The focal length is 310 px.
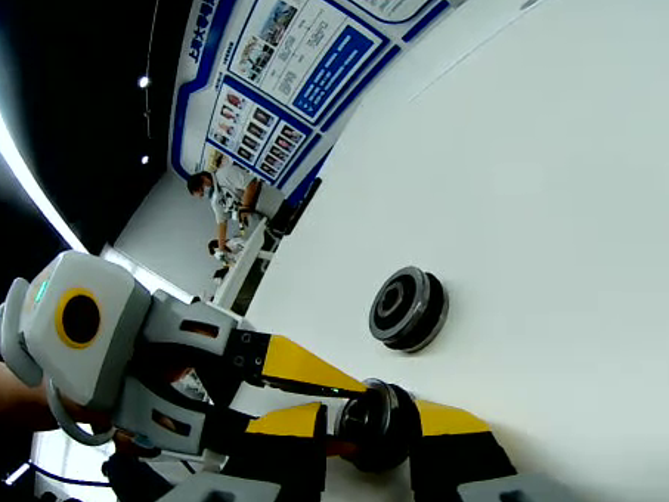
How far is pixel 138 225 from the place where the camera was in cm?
409.8

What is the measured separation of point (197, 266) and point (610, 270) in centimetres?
469.0

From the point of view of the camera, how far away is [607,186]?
0.089 m

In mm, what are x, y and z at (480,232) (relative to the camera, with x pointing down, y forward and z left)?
(-10, 152, -77)

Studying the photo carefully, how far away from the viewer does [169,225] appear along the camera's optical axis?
4.263 m

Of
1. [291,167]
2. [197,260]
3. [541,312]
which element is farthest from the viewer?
[197,260]

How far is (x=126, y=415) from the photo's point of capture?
114 millimetres

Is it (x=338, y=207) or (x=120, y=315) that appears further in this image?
(x=338, y=207)

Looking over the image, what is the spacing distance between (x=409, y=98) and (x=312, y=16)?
6.707ft

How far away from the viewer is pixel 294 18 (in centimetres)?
188.9

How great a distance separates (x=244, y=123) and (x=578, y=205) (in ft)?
11.398

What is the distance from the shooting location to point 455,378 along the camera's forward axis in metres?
0.115

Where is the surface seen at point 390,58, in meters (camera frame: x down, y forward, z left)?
(-1.431, 1.973, -0.378)

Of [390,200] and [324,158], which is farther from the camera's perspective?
[324,158]

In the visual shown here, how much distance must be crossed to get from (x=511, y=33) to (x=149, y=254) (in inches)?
190.05

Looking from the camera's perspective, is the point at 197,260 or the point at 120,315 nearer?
the point at 120,315

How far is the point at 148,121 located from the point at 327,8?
111.84 inches

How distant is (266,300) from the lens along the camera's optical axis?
0.535 meters

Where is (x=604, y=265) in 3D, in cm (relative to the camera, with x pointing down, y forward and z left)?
(0.4, 7.9, -9.3)

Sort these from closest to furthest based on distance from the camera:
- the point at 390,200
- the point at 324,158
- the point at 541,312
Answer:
the point at 541,312, the point at 390,200, the point at 324,158

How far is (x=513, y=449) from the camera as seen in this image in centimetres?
7.4

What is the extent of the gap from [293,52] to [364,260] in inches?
99.91

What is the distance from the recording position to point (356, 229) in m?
0.325
